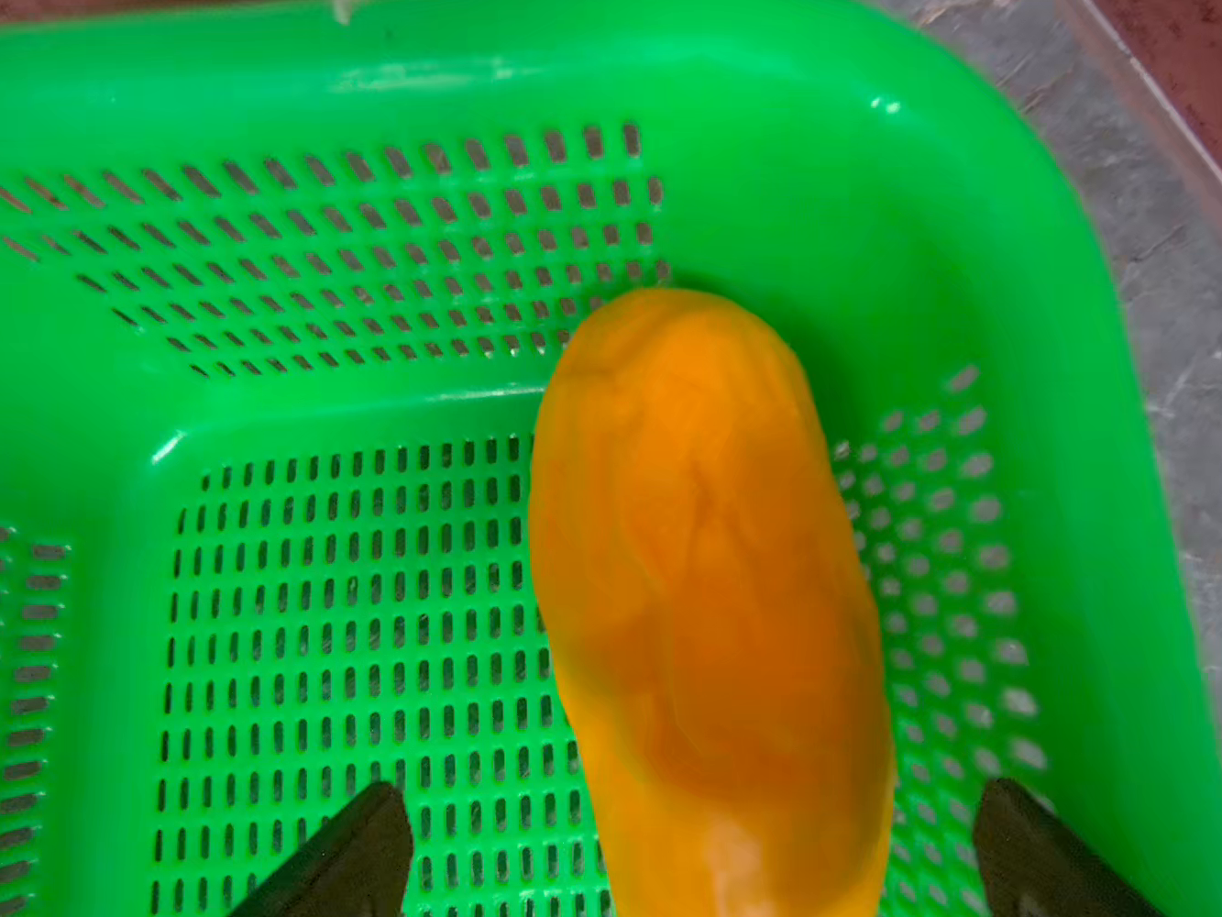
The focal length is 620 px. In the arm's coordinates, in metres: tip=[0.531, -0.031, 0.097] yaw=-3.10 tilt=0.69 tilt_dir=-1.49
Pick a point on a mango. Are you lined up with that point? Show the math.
Mango: pixel (708, 647)
Where the gripper would land if lowered straight down: (696, 801)
Offset right in the image ≈ 0.002 m
Offset up in the image ≈ 0.024 m
Image right, in the arm's axes = (cos(yaw), sin(yaw)) = (cos(-3.10), sin(-3.10)) = (-0.999, -0.042)
Image up, in the arm's axes = (-sin(yaw), cos(yaw)) = (0.042, -0.999)
Move = offset right · image right + offset up · image up = 0.002 · (-0.999, -0.042) + 0.024 · (0.042, -0.999) = (-0.001, -0.024) m
Goal = tip + move = (0.531, -0.031) + (-0.001, -0.024) = (0.530, -0.055) m
Distance to move = √((-0.001)² + (-0.024)²) = 0.024 m
Lined up (within 0.02 m)? 0.024 ≥ 0.02, so no
